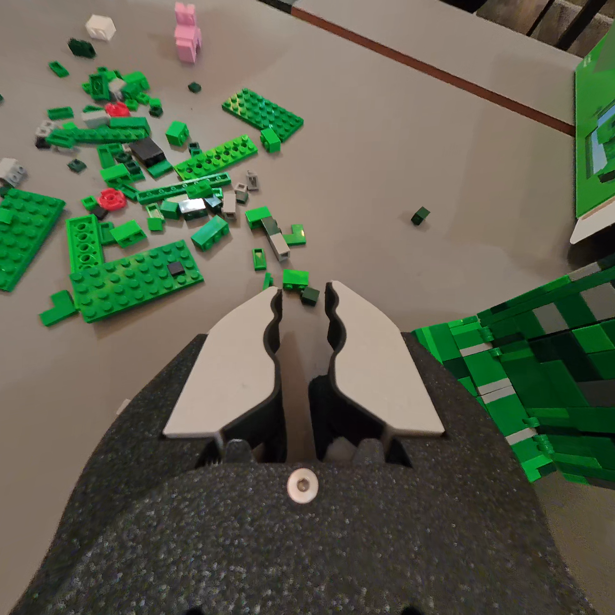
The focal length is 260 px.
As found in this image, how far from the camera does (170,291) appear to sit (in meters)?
0.155

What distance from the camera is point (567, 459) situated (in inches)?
3.74

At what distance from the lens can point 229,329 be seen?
9.6 cm

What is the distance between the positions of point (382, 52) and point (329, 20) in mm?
77

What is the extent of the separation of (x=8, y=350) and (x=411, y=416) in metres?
0.198

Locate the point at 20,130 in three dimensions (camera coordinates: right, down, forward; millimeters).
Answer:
(-213, -131, 191)

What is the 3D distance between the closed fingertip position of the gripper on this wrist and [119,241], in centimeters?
12.0

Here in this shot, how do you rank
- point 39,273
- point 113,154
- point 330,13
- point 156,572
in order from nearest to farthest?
point 156,572 < point 39,273 < point 113,154 < point 330,13

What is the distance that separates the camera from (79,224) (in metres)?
0.164

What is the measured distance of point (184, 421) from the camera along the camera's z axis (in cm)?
6.5

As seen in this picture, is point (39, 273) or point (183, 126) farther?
point (183, 126)

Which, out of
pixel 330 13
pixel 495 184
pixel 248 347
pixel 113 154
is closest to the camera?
pixel 248 347

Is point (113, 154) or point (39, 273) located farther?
point (113, 154)

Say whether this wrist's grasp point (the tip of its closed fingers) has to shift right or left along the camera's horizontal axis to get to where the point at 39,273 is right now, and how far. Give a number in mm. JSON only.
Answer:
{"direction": "left", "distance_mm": 158}

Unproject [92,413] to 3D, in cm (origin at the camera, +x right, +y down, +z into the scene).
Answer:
(-10.9, 5.4, 13.1)

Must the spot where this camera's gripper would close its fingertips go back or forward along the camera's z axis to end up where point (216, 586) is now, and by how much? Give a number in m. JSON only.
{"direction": "back", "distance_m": 0.105}

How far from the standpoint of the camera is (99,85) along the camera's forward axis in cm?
20.6

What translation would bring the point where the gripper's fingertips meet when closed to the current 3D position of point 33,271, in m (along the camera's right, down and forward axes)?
(-0.162, -0.012, 0.010)

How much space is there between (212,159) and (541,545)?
0.243 m

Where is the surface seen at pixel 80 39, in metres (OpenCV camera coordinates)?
(-0.208, -0.246, 0.236)

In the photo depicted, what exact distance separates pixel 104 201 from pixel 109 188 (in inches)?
0.60

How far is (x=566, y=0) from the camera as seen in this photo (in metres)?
2.247

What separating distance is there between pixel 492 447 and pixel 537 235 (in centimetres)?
22.8

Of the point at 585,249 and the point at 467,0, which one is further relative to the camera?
the point at 467,0

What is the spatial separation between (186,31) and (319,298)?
27.7 centimetres

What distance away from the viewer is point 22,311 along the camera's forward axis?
145 millimetres

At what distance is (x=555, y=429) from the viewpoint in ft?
0.318
